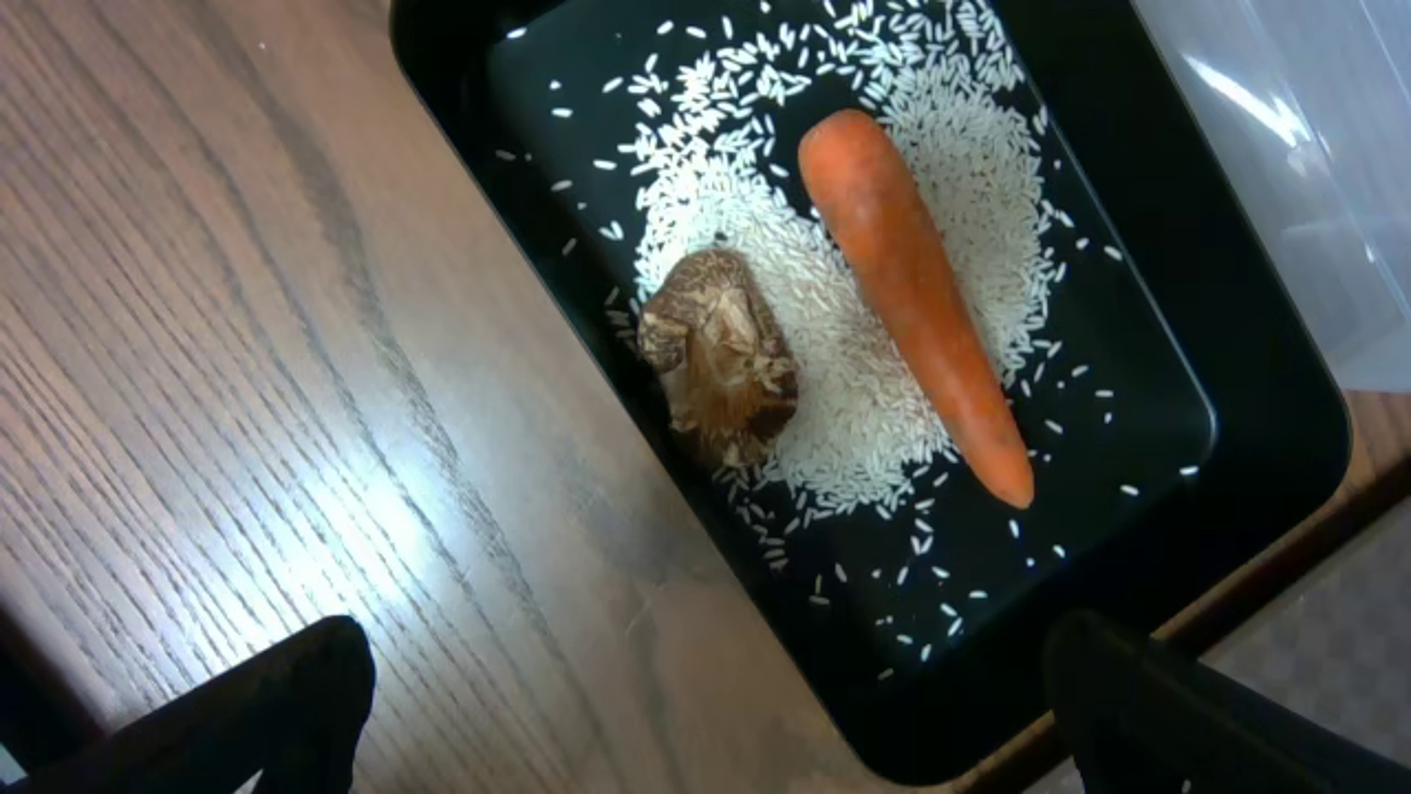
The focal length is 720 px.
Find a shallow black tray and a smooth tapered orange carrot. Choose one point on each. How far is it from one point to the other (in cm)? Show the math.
Shallow black tray: pixel (1182, 329), depth: about 25.1 cm
Smooth tapered orange carrot: pixel (860, 184), depth: about 20.9 cm
Offset in the image plane: about 12.9 cm
Depth offset = 25.1 - 20.9 = 4.2 cm
Straight-line distance = sqrt(offset in the image plane^2 + depth offset^2) = sqrt(12.9^2 + 4.2^2) = 13.6 cm
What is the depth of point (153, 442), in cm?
21.4
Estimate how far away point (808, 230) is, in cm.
23.2
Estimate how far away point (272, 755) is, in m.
0.075
